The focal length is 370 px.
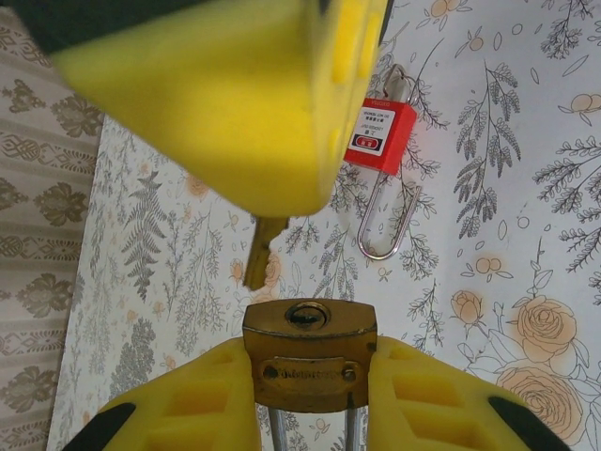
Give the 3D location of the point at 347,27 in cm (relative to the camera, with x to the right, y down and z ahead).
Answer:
(0.5, -2.3, 4.2)

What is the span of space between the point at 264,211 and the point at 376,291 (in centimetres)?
20.0

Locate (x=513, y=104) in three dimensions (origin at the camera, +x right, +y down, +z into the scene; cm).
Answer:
(12.4, -7.2, 21.4)

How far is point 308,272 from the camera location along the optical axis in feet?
0.945

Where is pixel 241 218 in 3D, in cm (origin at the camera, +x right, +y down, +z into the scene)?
(-5.8, -0.7, 34.3)

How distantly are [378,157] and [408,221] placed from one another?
4.7 cm

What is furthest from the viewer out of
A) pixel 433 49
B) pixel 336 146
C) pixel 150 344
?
pixel 150 344

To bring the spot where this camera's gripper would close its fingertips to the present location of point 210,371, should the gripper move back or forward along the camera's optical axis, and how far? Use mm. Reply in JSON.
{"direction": "back", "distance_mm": 18}

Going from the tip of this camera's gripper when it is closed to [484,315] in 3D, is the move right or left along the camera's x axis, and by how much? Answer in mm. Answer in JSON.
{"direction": "right", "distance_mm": 102}

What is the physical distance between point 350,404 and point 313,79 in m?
0.070

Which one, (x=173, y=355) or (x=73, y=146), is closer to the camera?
(x=173, y=355)

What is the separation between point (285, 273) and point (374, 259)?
81 millimetres

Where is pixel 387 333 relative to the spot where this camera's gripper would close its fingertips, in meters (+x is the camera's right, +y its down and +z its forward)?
(0.054, 0.037, 0.149)

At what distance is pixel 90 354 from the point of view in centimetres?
49.0

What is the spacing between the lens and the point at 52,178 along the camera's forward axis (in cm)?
55.2

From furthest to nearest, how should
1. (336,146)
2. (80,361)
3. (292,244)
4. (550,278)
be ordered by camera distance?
(80,361)
(292,244)
(550,278)
(336,146)

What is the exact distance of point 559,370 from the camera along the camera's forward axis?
0.185 m

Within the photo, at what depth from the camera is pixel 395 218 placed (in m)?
0.249

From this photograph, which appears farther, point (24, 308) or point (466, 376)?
point (24, 308)

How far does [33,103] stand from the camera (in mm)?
527

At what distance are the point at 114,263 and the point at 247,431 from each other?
19.10 inches

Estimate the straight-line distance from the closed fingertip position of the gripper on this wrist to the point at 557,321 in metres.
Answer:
0.161

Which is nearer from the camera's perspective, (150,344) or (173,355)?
(173,355)

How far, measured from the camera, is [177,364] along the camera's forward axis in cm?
37.4

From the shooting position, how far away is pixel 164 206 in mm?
427

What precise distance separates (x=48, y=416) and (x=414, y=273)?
643 millimetres

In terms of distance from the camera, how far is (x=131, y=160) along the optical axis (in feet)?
1.607
